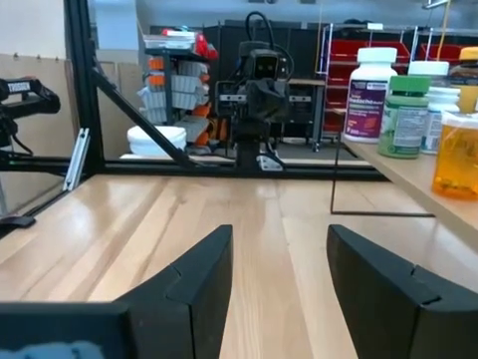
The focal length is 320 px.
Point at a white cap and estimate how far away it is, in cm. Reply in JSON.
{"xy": [369, 54], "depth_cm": 44.0}
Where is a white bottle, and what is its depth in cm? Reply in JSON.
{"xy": [442, 96], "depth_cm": 39.5}
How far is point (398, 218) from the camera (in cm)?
56.7
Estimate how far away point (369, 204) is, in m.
0.627
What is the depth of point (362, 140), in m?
0.458
